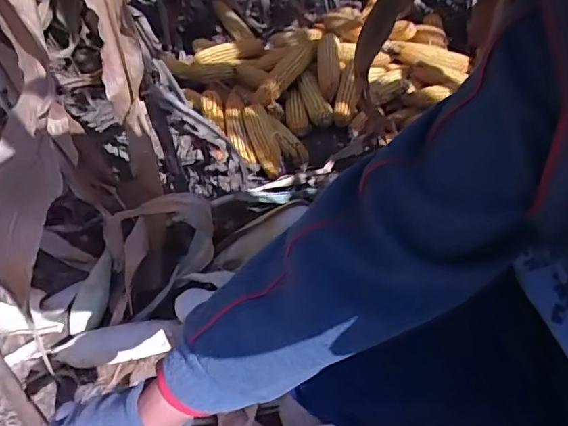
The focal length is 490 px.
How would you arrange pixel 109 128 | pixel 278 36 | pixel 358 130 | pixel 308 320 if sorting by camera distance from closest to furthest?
pixel 308 320 → pixel 358 130 → pixel 109 128 → pixel 278 36

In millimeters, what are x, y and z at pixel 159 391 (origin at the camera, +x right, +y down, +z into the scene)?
(-97, 140, 389)

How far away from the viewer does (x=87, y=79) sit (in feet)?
4.80

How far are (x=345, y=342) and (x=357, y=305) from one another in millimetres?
30

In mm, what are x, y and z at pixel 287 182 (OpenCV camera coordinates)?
(7, -61, 995)

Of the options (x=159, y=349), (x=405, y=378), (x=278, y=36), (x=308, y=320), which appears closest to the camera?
(x=308, y=320)

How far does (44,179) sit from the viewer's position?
0.54 meters

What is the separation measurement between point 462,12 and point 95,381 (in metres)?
1.36

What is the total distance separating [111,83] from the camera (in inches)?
28.69

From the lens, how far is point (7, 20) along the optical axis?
0.52m

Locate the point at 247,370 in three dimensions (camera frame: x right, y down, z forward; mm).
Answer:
(-26, 112, 351)

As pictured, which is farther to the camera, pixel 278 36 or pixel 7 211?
pixel 278 36

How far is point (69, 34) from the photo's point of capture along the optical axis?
1493mm

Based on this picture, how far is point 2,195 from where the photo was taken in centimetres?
53.2

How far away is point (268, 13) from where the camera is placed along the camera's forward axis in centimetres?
150.2

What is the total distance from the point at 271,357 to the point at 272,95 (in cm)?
93.4

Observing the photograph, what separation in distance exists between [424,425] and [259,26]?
1.34 meters

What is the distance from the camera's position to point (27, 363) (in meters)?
0.79

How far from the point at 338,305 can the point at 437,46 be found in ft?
3.61

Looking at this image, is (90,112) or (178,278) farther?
(90,112)

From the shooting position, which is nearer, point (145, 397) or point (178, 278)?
point (145, 397)

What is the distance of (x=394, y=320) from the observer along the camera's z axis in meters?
0.34

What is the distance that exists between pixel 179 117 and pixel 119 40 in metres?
0.16
